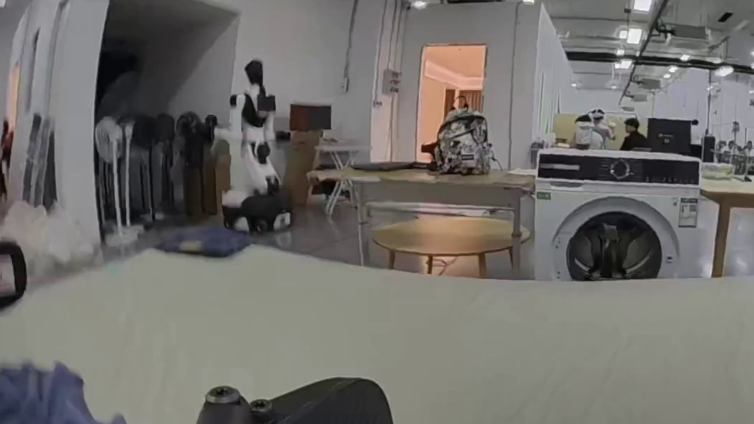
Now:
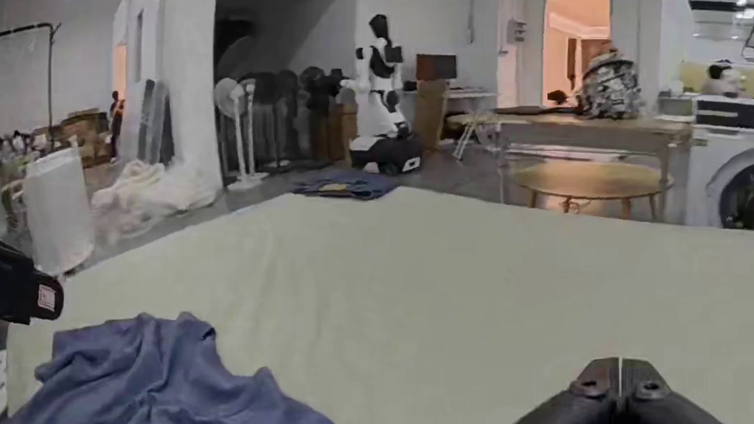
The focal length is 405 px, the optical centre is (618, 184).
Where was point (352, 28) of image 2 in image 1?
[230, 73]
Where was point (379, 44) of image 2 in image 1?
[253, 92]
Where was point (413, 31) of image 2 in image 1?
[290, 77]
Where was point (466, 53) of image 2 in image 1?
[340, 103]
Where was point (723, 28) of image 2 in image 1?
[601, 79]
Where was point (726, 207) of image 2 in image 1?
[578, 257]
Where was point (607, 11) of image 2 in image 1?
[482, 63]
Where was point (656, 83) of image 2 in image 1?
[529, 135]
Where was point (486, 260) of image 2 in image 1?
[315, 320]
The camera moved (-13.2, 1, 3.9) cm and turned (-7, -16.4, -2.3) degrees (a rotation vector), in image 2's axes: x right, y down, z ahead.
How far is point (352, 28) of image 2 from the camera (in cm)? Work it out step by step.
In image 1: (230, 73)
Lens distortion: too large to triangulate
Estimated depth ~ 404.3 cm
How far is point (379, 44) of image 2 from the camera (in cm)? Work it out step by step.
In image 1: (253, 92)
Lens distortion: too large to triangulate
Estimated depth ~ 325.1 cm
